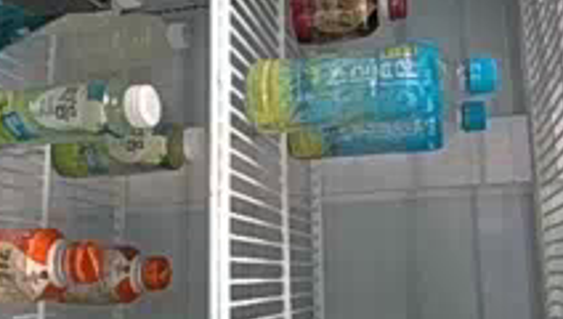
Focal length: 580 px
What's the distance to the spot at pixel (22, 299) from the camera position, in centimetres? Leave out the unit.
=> 51.3
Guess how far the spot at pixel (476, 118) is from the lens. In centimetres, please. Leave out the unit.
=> 57.3
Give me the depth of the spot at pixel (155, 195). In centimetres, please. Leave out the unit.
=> 80.5
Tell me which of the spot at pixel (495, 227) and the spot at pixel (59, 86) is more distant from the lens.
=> spot at pixel (495, 227)
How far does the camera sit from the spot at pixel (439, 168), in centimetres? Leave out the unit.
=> 71.7
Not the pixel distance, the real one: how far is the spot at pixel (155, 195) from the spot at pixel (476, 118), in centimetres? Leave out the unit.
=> 44.6
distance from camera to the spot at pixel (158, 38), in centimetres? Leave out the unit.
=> 68.7
